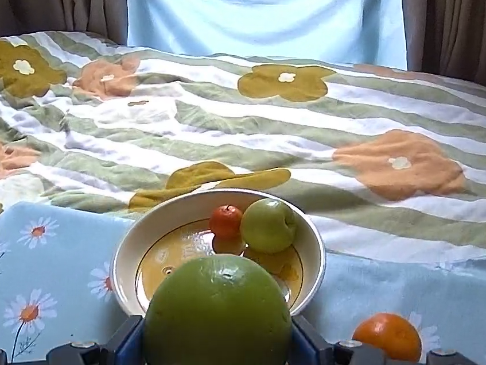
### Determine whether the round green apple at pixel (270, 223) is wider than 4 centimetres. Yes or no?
yes

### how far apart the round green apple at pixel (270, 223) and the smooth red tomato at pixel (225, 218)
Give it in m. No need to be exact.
Around 0.05 metres.

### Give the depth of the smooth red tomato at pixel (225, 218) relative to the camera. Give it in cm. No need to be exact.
44 centimetres.

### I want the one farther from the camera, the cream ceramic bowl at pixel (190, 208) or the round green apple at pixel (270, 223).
The cream ceramic bowl, I'd say.

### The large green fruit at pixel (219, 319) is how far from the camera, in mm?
Depth: 114 millimetres.

